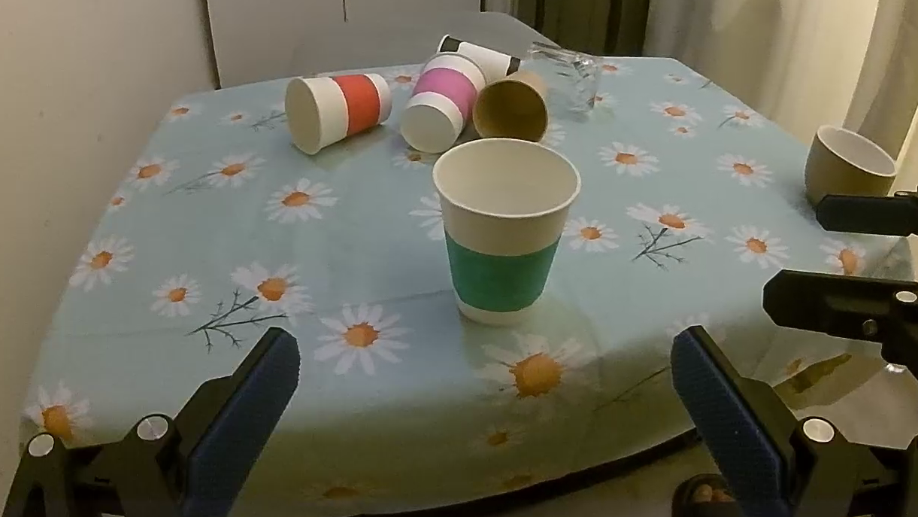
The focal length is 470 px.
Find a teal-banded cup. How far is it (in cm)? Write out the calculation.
Pixel: (507, 193)
Opposite edges: (499, 137), (530, 308)
Size in the image = sqrt((530 - 499)**2 + (308 - 137)**2) = 174 px
Actual size ~ 9.9 cm
Distance from the camera = focal length * actual size / size in the image = 470 * 9.9 / 174 = 26.7 cm
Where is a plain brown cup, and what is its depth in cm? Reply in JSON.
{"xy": [846, 162], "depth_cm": 32.8}
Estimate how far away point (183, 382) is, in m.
0.214
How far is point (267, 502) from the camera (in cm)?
22.6
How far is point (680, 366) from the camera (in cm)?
10.2
